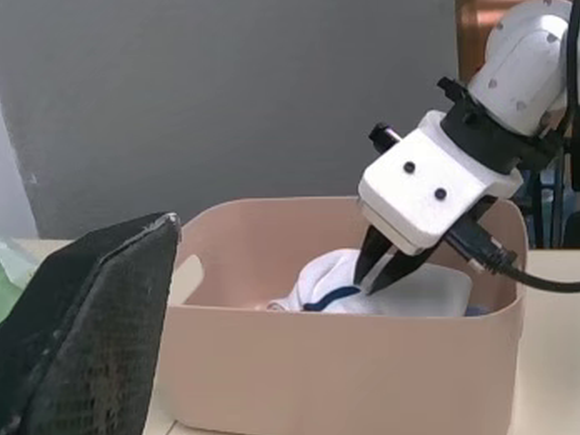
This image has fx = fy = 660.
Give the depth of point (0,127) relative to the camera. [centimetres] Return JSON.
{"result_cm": 87.3}
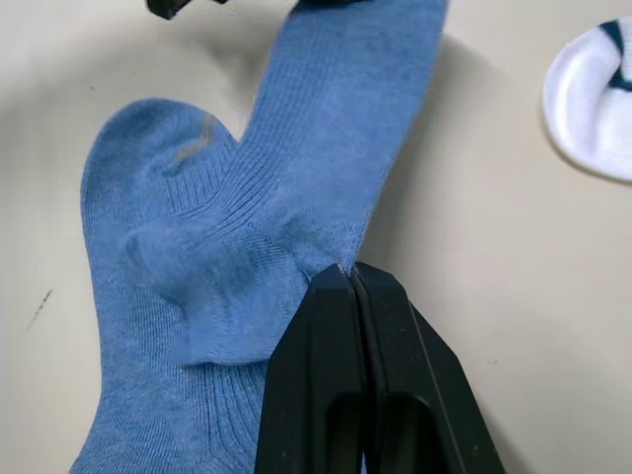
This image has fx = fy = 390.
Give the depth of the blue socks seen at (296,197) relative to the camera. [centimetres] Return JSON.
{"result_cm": 11.9}
